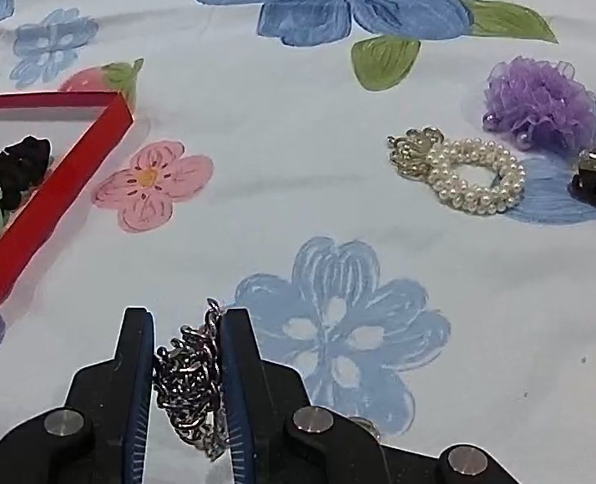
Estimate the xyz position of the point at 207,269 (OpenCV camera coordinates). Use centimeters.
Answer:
(-4.9, 1.5, 27.6)

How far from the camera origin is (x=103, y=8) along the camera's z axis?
0.46 meters

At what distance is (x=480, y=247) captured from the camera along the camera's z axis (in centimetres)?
26.0

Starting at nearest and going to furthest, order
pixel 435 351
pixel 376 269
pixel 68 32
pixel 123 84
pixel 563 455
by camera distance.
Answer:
pixel 563 455 < pixel 435 351 < pixel 376 269 < pixel 123 84 < pixel 68 32

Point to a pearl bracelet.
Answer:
[463, 169]

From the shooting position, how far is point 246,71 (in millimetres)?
374

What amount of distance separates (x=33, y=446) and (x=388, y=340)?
0.19 meters

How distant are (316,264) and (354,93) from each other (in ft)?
0.47

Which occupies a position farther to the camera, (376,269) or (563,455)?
(376,269)

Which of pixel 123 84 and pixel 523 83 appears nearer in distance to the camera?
pixel 523 83

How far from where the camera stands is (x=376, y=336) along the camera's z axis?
240 millimetres

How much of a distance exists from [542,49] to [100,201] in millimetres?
356

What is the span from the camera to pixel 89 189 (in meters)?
0.33

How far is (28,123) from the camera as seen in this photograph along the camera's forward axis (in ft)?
1.32

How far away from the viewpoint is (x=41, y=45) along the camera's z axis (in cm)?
46.3

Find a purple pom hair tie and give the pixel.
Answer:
(538, 103)

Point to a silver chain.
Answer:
(192,390)

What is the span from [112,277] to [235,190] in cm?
9.0

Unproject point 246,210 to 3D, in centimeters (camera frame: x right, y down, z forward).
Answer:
(-3.0, -1.8, 29.7)

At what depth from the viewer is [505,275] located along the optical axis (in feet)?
0.81
